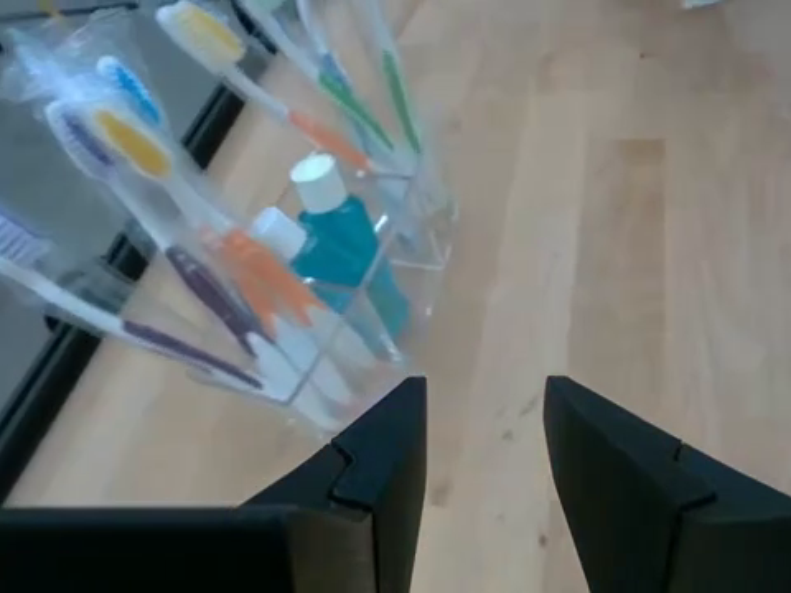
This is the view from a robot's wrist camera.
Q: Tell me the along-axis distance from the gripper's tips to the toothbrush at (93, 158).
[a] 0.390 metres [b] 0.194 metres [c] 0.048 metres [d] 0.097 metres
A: [d]
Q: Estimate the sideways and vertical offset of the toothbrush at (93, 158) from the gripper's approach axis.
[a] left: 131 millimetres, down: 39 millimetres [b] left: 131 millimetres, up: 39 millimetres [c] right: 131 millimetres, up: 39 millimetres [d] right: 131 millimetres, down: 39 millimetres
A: [b]
